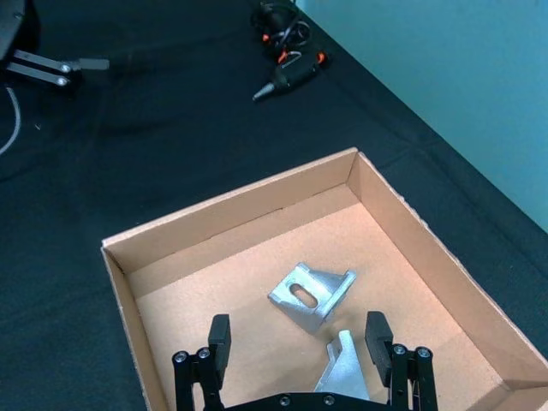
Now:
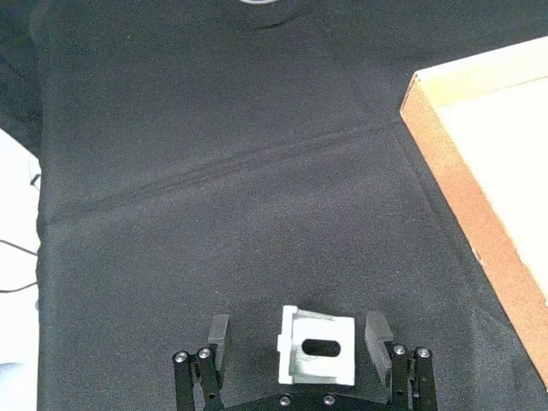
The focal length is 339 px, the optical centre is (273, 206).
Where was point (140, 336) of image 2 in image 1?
out of view
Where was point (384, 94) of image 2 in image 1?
hidden
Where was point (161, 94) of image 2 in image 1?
out of view
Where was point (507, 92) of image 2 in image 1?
[233, 233]
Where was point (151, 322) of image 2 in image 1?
out of view
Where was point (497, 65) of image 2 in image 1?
[200, 218]
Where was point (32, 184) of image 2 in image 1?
out of view
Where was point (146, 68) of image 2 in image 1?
out of view
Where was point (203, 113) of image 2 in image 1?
out of view
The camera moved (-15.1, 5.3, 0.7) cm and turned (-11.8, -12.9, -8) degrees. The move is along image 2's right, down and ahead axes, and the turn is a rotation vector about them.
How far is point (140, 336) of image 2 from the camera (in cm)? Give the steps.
Match in image 1: out of view, so can't triangulate
Depth by eye: about 20.2 cm
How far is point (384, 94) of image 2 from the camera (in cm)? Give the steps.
Match in image 1: hidden, so can't triangulate
Depth by eye: about 26.4 cm
